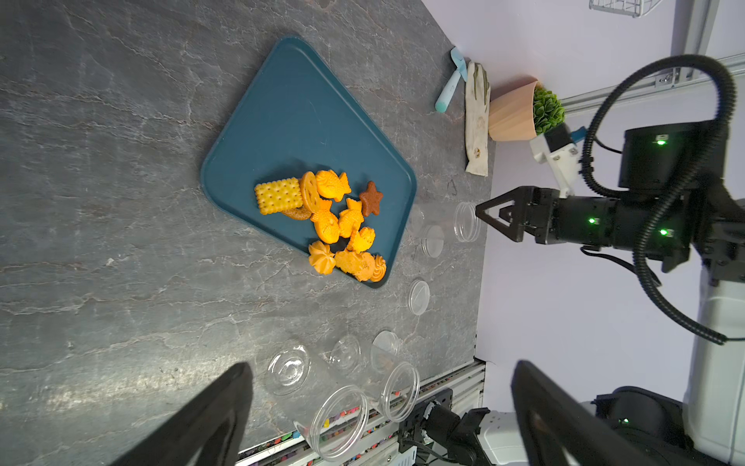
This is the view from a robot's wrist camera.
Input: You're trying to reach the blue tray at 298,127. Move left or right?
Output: left
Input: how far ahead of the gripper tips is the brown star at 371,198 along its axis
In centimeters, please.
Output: about 31.4cm
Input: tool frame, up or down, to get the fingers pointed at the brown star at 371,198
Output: down
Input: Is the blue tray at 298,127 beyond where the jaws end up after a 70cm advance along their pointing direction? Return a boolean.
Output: false
